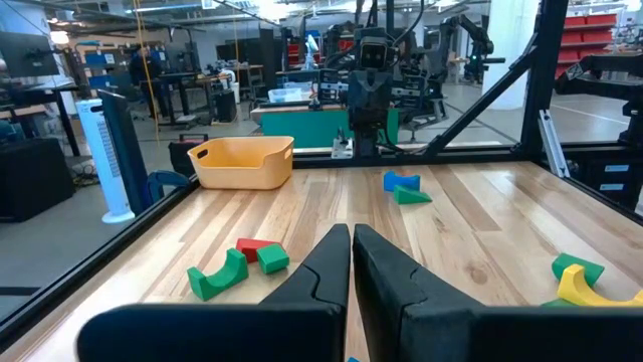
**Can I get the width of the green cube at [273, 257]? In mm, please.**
33 millimeters

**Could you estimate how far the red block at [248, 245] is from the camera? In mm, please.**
423 millimeters

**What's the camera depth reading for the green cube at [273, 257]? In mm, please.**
390 millimeters

